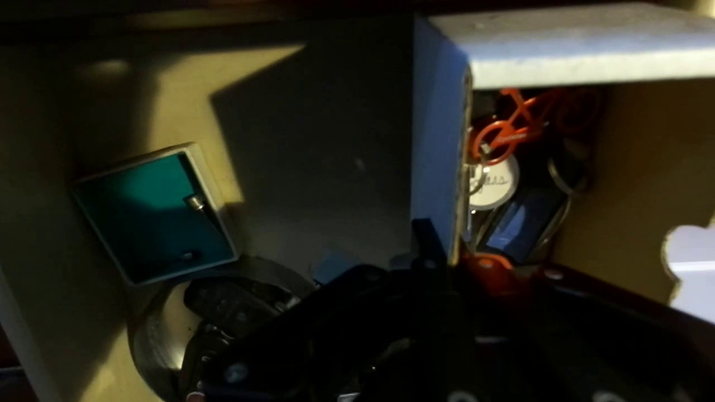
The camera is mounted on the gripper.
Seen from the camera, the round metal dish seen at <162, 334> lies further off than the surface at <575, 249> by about 4.6 centimeters.
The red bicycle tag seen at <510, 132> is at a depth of 19.8 centimeters.
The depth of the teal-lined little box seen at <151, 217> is 24.0 centimeters.
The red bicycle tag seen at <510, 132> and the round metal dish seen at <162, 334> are 24.9 centimeters apart.
